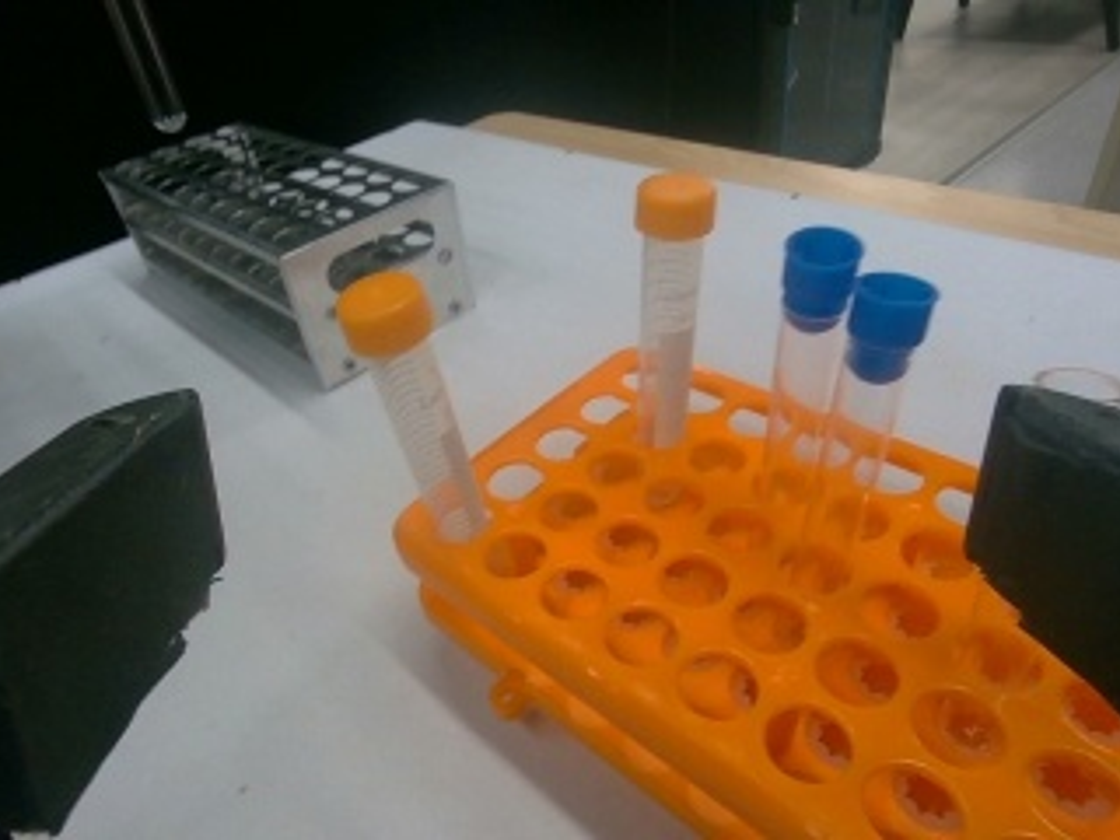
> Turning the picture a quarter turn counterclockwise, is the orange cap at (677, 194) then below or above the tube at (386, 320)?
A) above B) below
A
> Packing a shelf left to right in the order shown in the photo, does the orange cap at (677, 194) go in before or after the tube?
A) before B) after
B
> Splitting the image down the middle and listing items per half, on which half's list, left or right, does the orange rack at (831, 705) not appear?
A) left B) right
A
